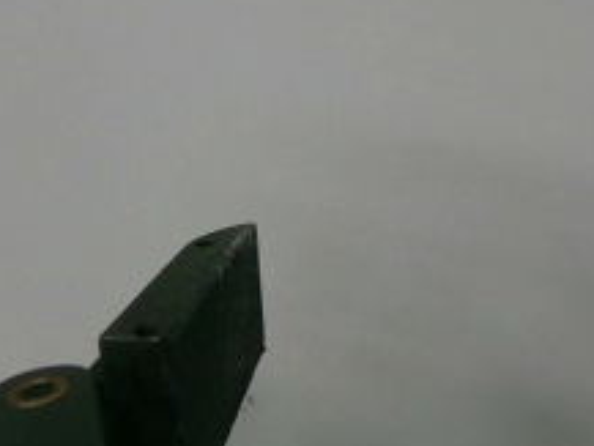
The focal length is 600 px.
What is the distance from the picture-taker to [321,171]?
0.529 ft

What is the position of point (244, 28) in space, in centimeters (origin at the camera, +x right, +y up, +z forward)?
(-1.6, 6.4, 20.3)

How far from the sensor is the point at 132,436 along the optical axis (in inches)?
2.80

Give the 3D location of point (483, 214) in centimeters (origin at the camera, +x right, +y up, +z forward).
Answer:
(4.7, 0.2, 14.7)

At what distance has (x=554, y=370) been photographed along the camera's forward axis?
120mm

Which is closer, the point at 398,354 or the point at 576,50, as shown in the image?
the point at 398,354

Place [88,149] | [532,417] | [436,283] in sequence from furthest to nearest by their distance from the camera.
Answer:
[88,149] → [436,283] → [532,417]

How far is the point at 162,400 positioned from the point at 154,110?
0.126 metres

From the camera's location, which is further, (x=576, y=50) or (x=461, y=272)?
(x=576, y=50)

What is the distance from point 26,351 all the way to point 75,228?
1.29 inches

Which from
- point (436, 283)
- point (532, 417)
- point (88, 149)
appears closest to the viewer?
point (532, 417)

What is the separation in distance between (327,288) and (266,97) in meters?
0.069

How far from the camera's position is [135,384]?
0.230 feet

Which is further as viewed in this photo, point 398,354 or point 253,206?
point 253,206

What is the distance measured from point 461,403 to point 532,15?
0.465 ft

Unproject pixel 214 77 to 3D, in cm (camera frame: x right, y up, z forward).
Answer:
(-2.4, 4.4, 18.9)

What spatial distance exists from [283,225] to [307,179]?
1.6cm

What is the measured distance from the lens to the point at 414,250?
0.468 ft

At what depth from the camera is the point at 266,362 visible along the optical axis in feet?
0.426

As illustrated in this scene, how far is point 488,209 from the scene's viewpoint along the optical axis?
147 mm

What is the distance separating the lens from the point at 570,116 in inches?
6.47

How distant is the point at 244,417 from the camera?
123 mm

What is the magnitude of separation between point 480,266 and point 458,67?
7.5 centimetres
